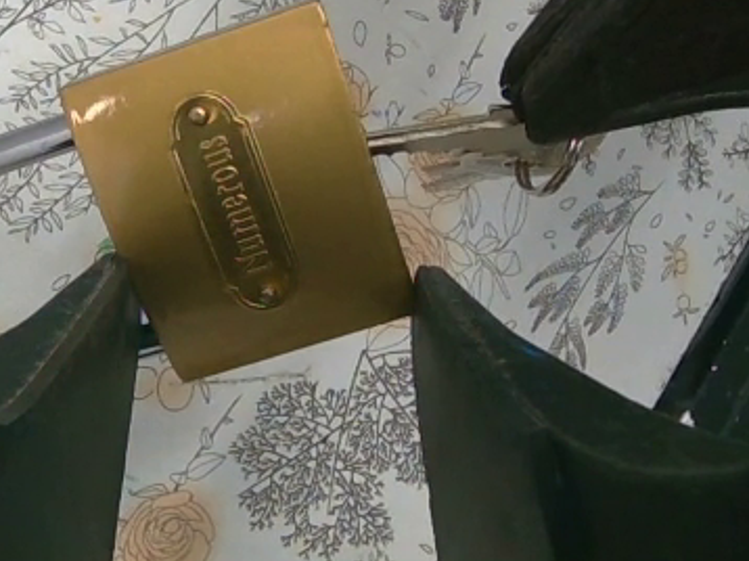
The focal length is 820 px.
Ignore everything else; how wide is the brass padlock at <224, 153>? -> 1.7 in or so.
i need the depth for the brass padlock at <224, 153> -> Roughly 5.2 in.
